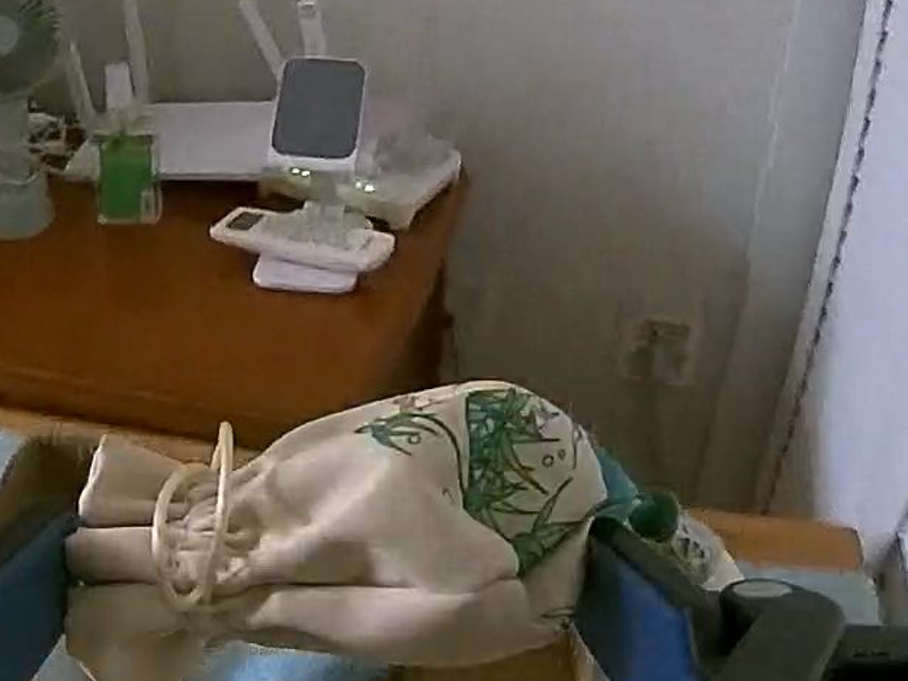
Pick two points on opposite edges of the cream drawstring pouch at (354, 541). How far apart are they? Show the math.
True span ≈ 6.1 cm
Opposite edges: (76, 583), (606, 503)
Span in pixels = √((606 − 76)² + (583 − 503)²) = 536 px
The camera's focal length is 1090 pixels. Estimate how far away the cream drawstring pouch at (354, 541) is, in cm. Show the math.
Depth = focal length × true span / span in pixels = 1090 × 6.1 / 536 = 12.4 cm
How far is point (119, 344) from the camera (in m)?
0.71
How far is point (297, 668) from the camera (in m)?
0.36
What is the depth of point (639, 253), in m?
0.98
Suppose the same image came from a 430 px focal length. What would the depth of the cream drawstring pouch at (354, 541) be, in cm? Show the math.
Depth = focal length × true span / span in pixels = 430 × 6.1 / 536 = 4.9 cm
